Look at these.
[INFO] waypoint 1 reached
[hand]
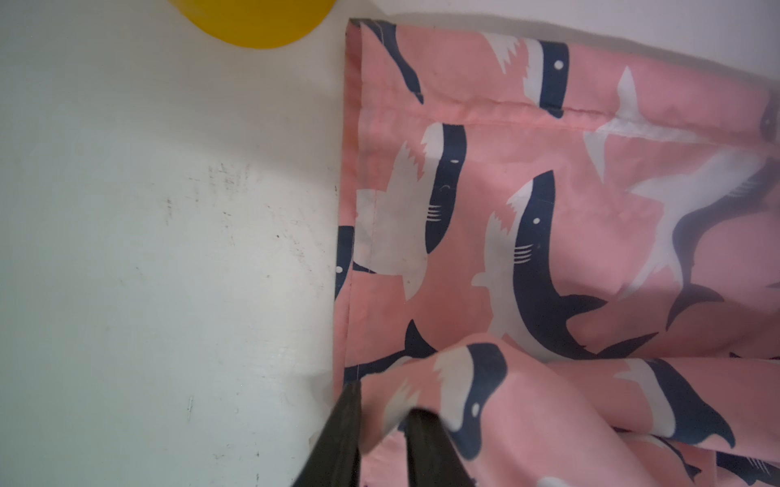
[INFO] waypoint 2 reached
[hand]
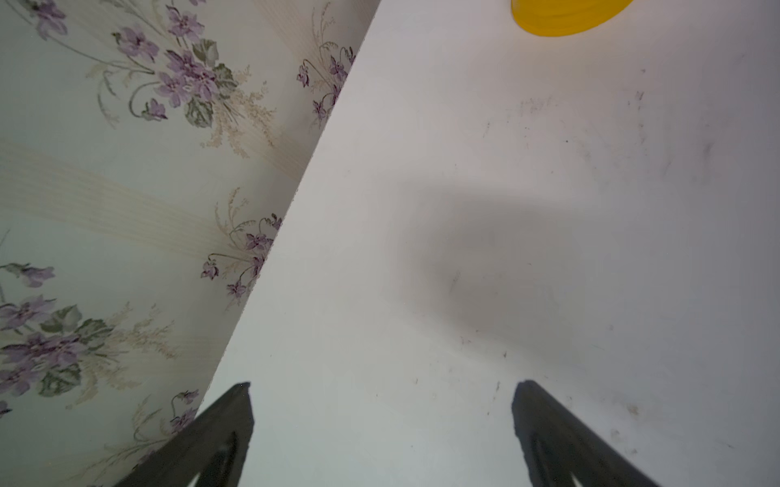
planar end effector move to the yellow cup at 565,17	right by 133 millimeters / up by 135 millimeters
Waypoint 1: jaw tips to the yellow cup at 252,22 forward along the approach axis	86 millimeters
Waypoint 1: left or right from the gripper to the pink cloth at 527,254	right
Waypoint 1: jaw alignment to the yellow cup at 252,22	left by 59 millimeters / up by 114 millimeters
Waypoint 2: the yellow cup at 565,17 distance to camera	202 millimeters
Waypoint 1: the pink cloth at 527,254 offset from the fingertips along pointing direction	84 millimeters
